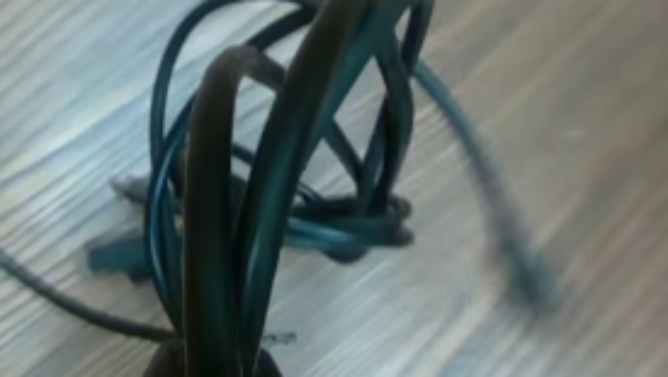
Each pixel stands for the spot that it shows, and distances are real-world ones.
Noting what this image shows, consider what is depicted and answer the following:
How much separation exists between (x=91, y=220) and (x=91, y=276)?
0.075ft

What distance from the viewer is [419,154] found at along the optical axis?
35.4cm

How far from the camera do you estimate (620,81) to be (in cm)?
37.5

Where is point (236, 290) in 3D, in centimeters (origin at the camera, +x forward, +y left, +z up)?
(8.6, 1.1, -1.1)

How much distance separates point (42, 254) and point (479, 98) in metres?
0.201

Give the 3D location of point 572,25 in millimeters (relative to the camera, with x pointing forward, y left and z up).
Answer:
(372, -108, 75)

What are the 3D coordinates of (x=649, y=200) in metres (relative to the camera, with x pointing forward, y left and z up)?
(0.375, -0.139, -0.004)

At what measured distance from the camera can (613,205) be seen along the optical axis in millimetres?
371

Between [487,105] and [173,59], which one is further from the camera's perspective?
[487,105]

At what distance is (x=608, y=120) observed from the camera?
373mm

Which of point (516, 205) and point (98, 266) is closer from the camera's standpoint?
point (98, 266)

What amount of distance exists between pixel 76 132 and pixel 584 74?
22.9 cm

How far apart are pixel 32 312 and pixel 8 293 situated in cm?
1.3

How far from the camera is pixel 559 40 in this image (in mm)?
371

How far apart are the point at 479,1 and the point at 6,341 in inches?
9.97

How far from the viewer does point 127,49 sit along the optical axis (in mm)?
331

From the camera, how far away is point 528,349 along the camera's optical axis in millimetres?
360

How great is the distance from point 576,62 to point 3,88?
0.256m

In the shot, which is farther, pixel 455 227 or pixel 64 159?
pixel 455 227

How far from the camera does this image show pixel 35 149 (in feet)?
1.053

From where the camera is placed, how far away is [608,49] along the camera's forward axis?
37.5 cm
